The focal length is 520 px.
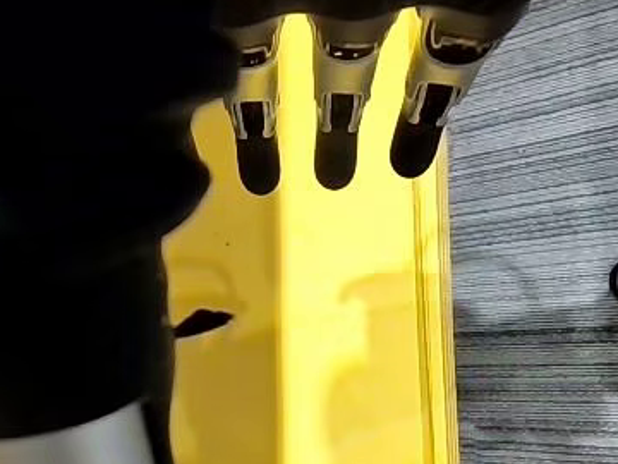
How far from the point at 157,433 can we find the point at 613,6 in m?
0.632

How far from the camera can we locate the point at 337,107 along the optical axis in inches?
6.15

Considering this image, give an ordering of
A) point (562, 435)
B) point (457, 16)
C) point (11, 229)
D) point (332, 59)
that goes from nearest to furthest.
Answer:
point (11, 229), point (457, 16), point (332, 59), point (562, 435)

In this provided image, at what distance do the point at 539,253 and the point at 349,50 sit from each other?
0.482 metres

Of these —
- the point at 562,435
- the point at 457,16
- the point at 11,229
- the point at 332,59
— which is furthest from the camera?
the point at 562,435

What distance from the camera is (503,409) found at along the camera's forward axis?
541 millimetres

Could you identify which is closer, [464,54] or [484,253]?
[464,54]

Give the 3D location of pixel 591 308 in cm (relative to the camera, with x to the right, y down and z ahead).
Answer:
(28.5, 7.8, 52.1)

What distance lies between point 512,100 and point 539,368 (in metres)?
0.291

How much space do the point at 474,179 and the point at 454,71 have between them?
488mm

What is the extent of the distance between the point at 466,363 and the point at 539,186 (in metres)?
0.208

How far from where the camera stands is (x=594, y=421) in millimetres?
506

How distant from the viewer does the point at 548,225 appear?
545 mm

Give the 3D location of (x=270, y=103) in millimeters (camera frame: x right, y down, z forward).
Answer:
(-11, -35, 143)

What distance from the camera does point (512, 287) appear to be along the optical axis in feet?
1.818

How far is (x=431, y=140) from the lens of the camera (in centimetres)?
16.0

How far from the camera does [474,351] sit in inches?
22.34

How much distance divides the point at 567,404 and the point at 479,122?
316 millimetres

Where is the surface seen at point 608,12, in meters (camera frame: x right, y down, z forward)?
(0.304, -0.222, 0.543)

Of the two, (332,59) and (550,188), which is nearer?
(332,59)

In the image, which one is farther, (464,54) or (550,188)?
(550,188)

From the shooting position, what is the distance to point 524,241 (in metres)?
0.553

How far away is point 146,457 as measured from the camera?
0.204 ft
